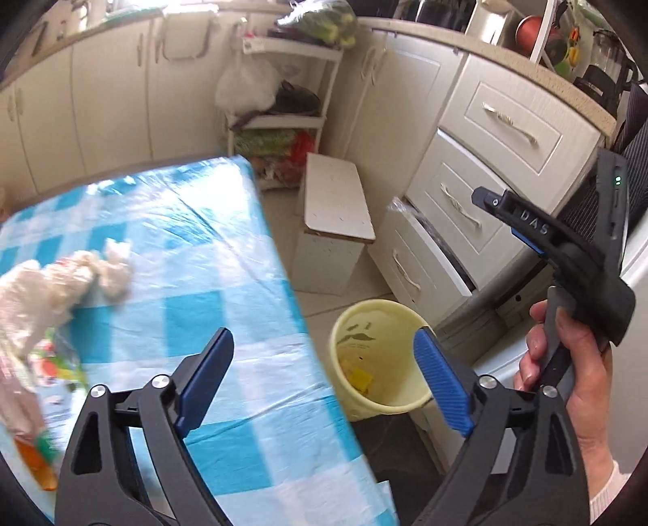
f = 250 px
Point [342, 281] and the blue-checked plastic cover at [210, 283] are 53.0 cm apart.
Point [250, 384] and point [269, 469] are 6.8 cm apart.
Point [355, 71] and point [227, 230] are 79.8 cm apart.
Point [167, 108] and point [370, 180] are 84.6 cm apart.
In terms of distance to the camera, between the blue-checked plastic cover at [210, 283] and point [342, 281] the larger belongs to point [342, 281].
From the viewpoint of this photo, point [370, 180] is 77.2 cm away.
